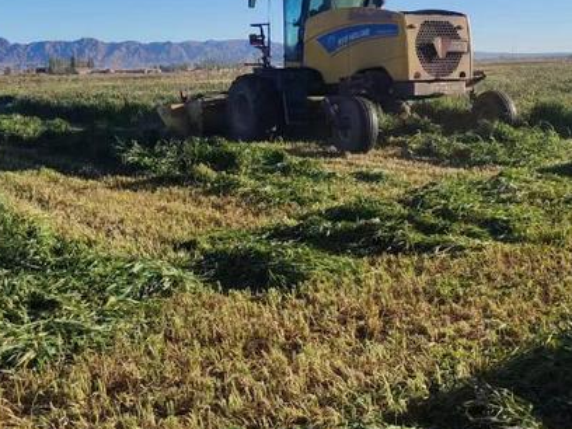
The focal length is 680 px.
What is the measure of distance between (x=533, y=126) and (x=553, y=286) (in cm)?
1006

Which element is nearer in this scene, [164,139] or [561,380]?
[561,380]

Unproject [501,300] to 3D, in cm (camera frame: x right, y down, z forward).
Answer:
(170, 68, 526)

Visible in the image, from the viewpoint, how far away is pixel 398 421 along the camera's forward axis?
3673 mm

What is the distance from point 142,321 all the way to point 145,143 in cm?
844

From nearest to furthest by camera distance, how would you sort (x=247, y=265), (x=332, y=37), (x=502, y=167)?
1. (x=247, y=265)
2. (x=502, y=167)
3. (x=332, y=37)

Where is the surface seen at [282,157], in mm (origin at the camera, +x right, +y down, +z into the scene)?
(-39, -968, 11528)

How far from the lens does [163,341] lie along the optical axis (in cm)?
491

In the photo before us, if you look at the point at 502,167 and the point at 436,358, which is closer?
the point at 436,358

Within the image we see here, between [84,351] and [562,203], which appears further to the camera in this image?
[562,203]

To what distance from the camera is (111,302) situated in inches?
213

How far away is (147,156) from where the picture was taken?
1181 centimetres

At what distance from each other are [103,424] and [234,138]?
1092cm

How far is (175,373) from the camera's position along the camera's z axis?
445cm

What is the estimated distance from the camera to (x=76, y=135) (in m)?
14.9

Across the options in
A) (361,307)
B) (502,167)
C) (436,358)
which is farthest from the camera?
(502,167)

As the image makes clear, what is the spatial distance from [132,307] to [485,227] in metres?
3.73

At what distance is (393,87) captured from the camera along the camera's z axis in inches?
498

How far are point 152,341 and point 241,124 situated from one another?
380 inches

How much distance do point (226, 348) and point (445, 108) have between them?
11.9m

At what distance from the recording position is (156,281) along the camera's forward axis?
19.4 ft

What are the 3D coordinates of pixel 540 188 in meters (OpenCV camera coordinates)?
(3.36, -0.33, 8.65)

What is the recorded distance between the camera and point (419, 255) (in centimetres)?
642
